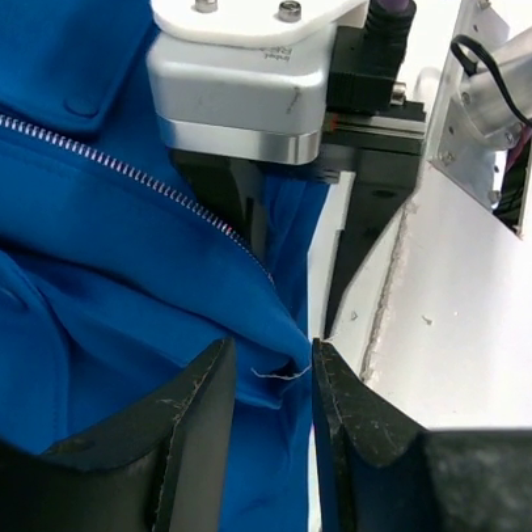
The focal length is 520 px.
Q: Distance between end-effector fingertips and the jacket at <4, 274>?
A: The jacket at <4, 274> sits 117 mm from the gripper's fingertips.
